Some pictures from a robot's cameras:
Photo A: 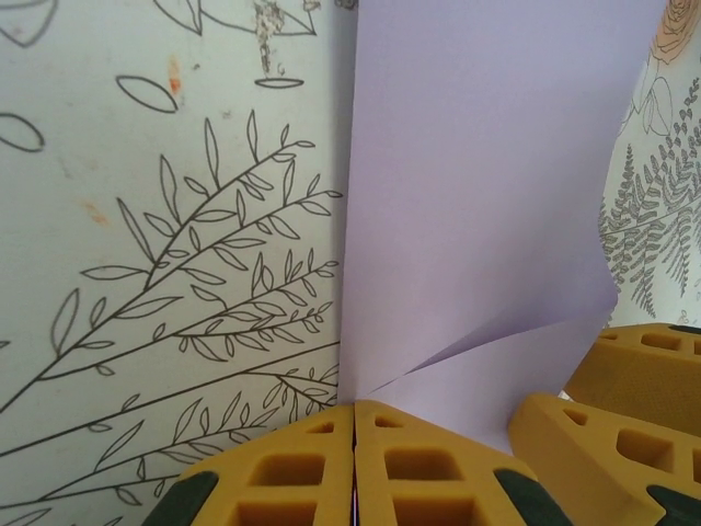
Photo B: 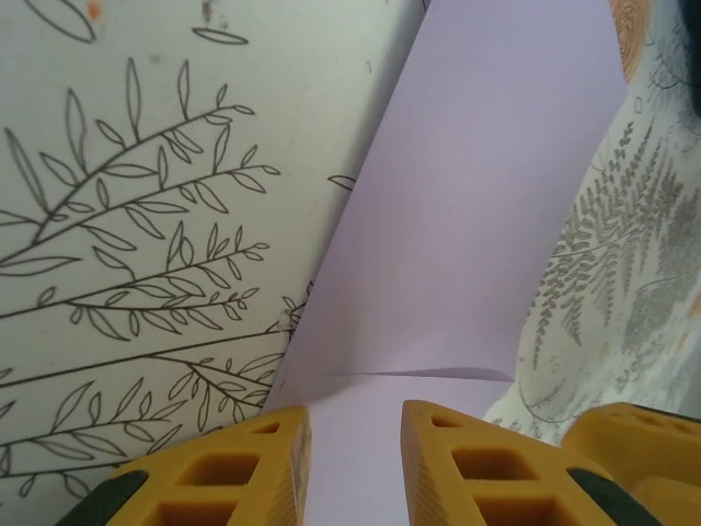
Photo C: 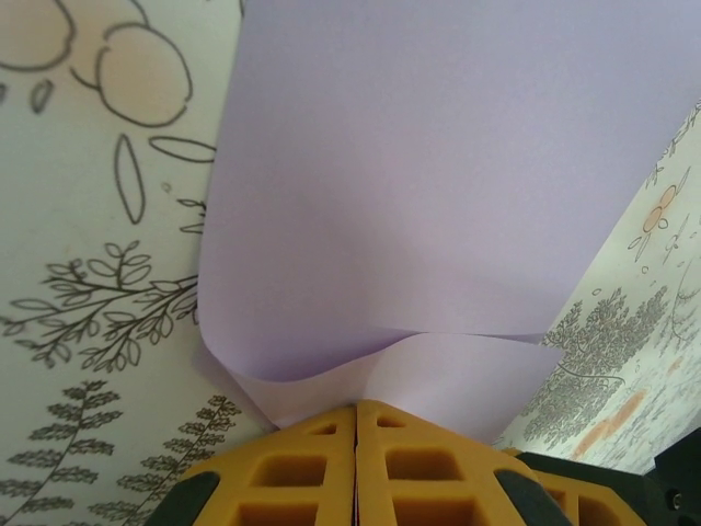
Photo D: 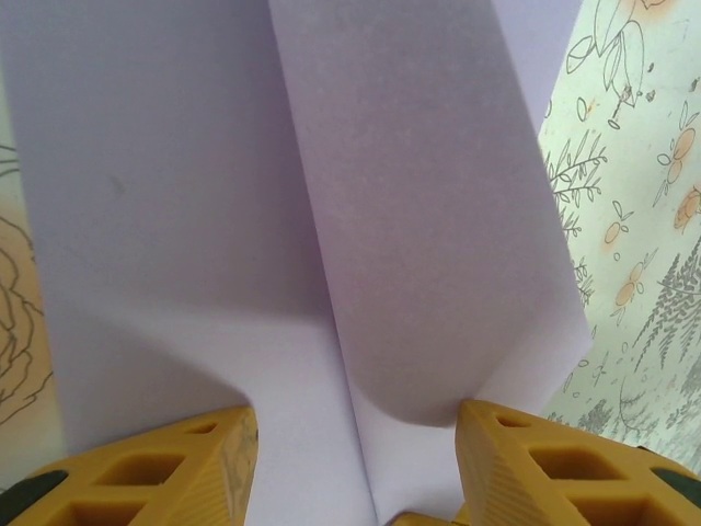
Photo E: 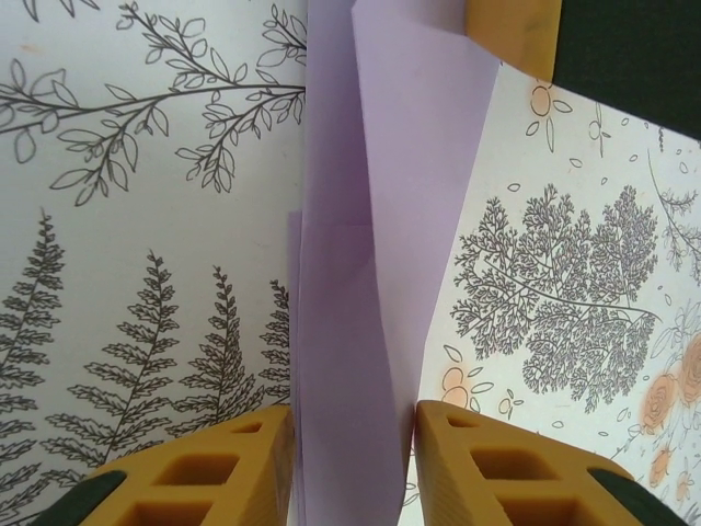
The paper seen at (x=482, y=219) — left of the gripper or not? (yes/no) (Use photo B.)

No

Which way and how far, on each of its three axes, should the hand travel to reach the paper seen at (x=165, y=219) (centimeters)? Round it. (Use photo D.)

Left: 3 cm, up: 5 cm, back: 1 cm

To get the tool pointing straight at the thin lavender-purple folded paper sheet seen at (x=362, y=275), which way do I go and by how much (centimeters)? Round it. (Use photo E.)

Right: 0 cm, up: 3 cm

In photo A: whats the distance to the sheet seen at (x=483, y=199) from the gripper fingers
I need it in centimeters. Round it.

6 cm

